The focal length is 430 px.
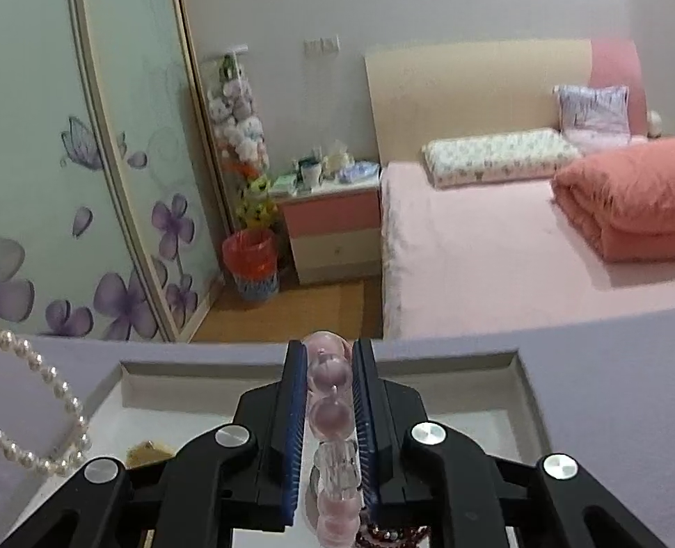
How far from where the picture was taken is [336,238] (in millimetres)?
1960

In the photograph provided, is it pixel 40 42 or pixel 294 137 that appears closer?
pixel 40 42

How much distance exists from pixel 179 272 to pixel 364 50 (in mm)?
1364

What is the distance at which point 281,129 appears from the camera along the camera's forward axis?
2.103 metres

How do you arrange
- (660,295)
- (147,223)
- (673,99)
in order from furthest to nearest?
(673,99) > (147,223) > (660,295)

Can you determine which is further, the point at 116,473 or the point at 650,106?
the point at 650,106

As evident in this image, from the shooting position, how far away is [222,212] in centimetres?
227.6

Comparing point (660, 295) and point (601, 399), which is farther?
point (660, 295)

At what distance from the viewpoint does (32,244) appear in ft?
3.270

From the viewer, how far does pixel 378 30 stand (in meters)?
1.833

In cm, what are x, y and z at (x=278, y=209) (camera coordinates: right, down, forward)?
(-28.5, -31.1, 205.8)

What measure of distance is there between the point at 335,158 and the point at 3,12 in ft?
5.178

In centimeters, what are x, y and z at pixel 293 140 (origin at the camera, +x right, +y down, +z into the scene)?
(-22.6, -68.4, 212.0)

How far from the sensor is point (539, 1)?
164.5 centimetres

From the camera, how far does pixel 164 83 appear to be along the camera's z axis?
1.715 metres

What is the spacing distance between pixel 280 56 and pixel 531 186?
52.89 inches

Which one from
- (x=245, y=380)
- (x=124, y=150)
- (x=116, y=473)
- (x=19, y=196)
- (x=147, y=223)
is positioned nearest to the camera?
(x=116, y=473)

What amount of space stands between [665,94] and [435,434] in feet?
8.681

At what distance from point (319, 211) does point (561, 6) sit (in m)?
1.629

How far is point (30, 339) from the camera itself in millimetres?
459

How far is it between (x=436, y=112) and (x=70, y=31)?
1629 mm

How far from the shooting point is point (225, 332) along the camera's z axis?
182.6 cm

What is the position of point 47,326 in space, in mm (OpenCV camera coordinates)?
(-833, 166, 1031)
